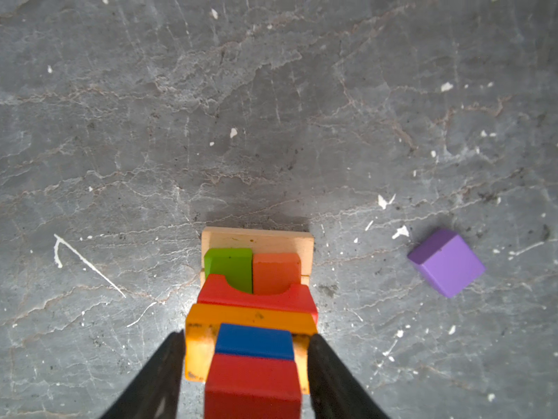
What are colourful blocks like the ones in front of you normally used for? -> They are normally used as toys for stacking and building things.
What distance separates the red block seen at column 251, row 384 from the loose purple cube seen at column 446, row 262? A rough figure will do. -> About 149 mm.
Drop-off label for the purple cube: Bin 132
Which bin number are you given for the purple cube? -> Bin 132
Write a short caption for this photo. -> A colourful stack of toy blocks sits on a worn grey surface, with one block lying apart.
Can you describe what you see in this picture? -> Looking down at a scuffed, cracked grey surface, I see a stack of coloured blocks between two dark gripper fingers and a single purple cube off to the right.
